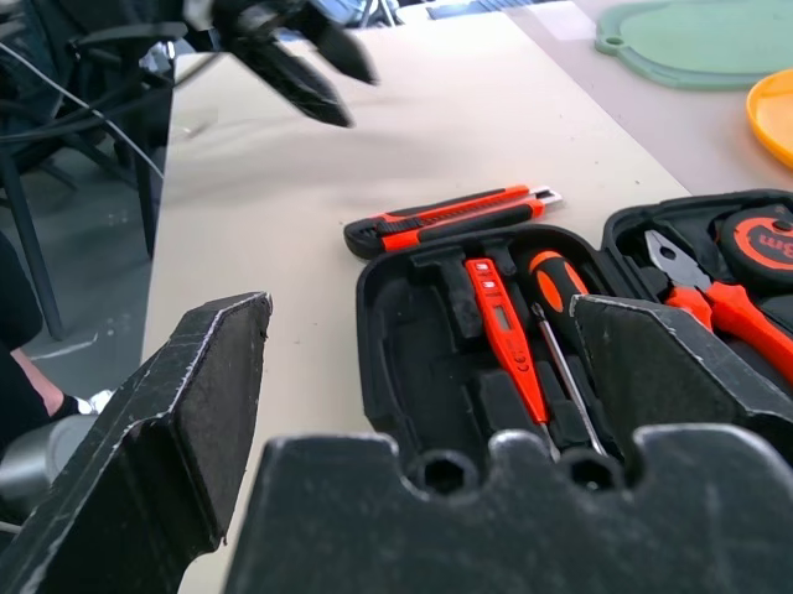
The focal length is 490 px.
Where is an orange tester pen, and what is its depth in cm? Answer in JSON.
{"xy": [503, 327], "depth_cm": 25.8}
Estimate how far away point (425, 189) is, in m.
0.374
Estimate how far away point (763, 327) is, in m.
0.240
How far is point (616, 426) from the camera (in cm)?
8.7
